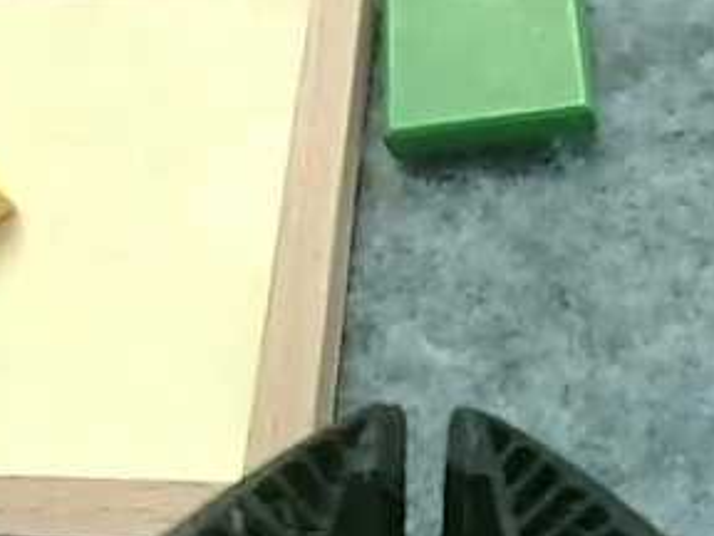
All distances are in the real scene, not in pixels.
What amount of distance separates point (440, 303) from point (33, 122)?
3.37 inches

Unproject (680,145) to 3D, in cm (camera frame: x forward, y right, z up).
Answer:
(17.8, 5.3, 2.0)

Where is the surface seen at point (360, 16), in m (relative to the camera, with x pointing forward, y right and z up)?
(0.195, 0.001, 0.044)

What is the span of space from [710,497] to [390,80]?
84 mm

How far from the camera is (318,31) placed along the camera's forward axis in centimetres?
19.5

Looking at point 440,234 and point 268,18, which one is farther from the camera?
point 268,18

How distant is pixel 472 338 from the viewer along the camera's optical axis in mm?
176

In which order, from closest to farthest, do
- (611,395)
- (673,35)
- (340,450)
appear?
(340,450), (611,395), (673,35)

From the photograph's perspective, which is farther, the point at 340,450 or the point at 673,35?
the point at 673,35

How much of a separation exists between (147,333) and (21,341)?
22mm

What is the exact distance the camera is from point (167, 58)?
210 millimetres

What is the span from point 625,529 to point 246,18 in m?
0.135

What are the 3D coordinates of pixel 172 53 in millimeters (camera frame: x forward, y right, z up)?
(210, -34, 40)

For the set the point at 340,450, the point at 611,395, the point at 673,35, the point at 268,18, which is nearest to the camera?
the point at 340,450

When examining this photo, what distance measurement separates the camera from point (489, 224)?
182 millimetres

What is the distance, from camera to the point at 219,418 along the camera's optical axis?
17.9 centimetres

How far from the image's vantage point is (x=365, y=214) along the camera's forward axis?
189 millimetres

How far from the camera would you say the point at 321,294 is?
17.6 cm

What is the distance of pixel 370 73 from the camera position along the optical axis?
0.198 metres

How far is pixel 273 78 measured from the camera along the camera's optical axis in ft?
0.663

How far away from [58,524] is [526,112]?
9.5 centimetres

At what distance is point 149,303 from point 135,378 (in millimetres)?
13

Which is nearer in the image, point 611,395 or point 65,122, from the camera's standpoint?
point 611,395
